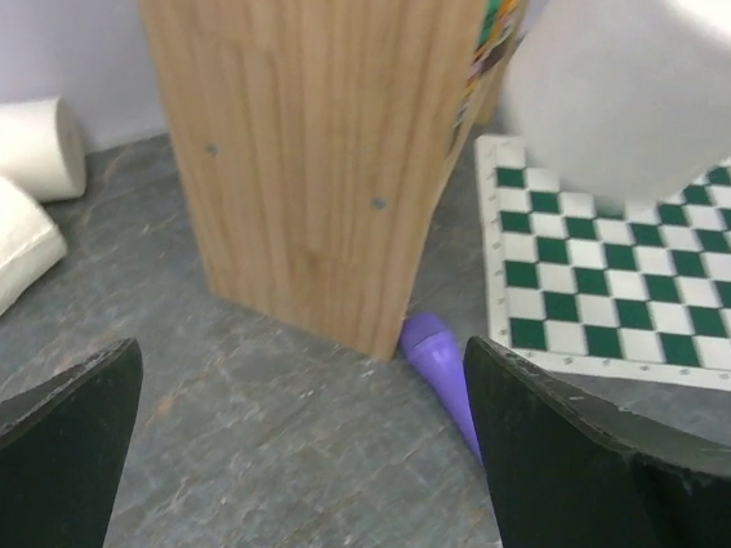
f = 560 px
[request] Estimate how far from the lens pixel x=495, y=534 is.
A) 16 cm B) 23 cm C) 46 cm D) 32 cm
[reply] C
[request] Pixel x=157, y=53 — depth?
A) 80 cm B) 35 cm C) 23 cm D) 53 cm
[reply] B
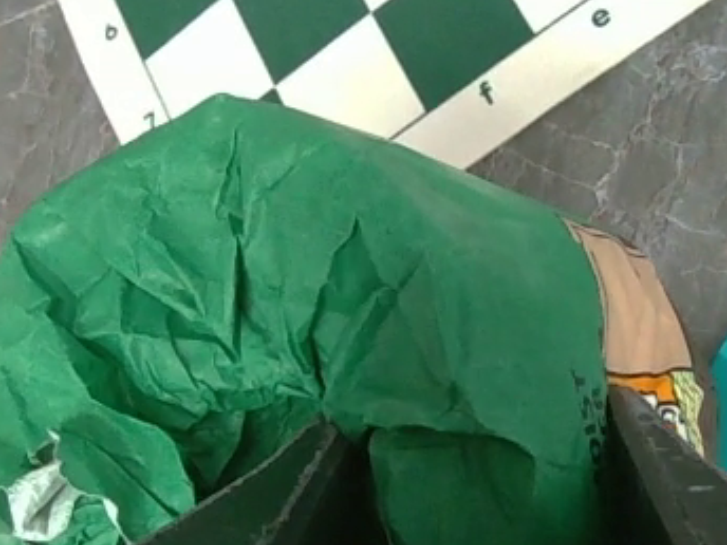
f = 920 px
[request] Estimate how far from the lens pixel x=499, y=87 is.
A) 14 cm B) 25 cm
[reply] B
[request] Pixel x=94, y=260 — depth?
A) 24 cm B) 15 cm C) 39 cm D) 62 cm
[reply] B
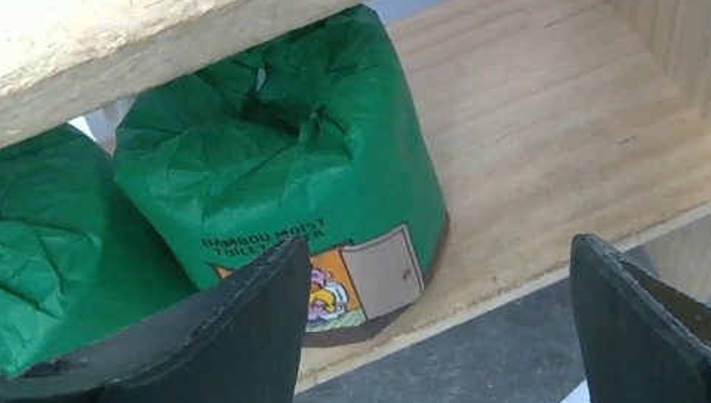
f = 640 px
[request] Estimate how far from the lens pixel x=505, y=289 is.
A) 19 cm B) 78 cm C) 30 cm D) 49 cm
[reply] C
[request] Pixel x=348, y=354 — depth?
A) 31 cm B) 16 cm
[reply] A
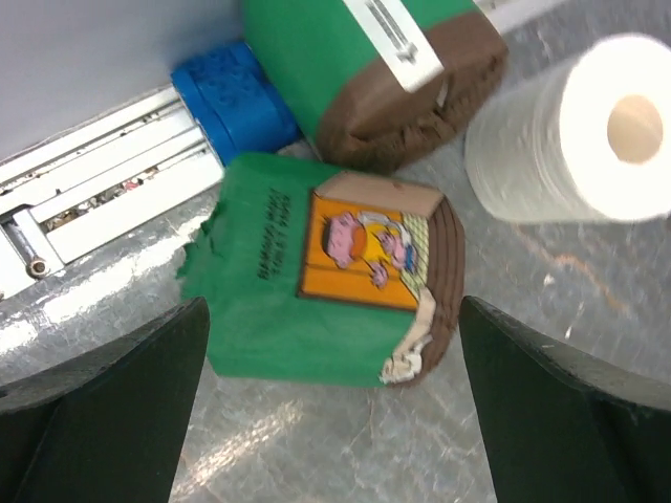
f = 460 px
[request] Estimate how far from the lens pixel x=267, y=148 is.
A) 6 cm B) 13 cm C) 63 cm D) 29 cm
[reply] D
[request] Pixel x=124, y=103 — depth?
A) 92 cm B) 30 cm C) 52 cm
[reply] B
